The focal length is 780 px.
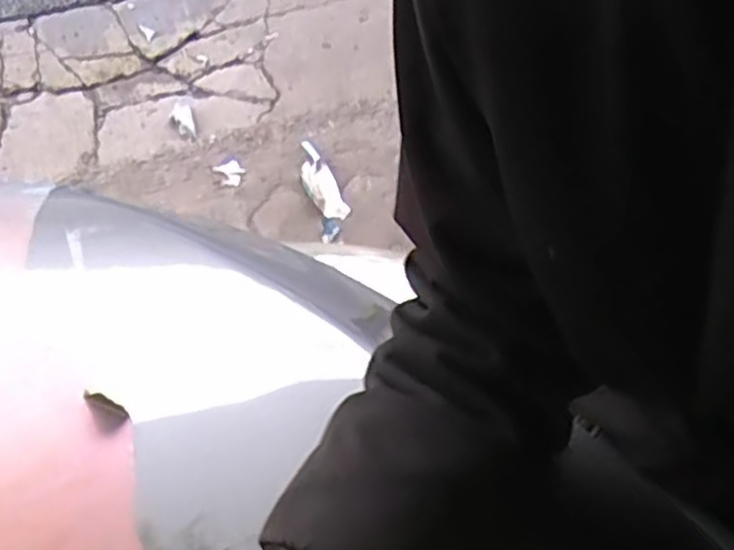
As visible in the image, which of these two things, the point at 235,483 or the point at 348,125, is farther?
the point at 348,125

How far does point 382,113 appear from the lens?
1.92 metres

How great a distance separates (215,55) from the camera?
6.755ft

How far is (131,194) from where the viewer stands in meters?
1.69

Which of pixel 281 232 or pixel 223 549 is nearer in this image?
pixel 223 549

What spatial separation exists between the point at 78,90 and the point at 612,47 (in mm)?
1930

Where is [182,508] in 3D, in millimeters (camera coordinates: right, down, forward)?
(-99, 126, 412)

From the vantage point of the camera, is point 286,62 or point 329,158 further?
point 286,62

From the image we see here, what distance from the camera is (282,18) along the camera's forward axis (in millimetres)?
2148

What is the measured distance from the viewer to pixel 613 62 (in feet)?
0.78

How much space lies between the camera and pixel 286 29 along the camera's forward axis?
2124 millimetres

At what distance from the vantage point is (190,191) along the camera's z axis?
172.0cm

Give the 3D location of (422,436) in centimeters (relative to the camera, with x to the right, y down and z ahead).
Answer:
(2.5, 7.3, 35.1)

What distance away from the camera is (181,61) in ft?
6.69

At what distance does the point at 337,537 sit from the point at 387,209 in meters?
1.44

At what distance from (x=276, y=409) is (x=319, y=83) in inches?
64.91

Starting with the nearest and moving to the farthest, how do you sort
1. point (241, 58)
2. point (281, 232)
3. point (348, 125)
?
point (281, 232), point (348, 125), point (241, 58)

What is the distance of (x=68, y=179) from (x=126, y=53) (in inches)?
19.03

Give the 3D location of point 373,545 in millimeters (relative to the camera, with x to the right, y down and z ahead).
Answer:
(3, 114, 326)

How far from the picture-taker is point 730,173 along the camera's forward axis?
24.0 cm

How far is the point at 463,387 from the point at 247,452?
0.474 feet

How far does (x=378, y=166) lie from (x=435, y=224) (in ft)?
4.86

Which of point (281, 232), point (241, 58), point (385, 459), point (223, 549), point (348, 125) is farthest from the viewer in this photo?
point (241, 58)
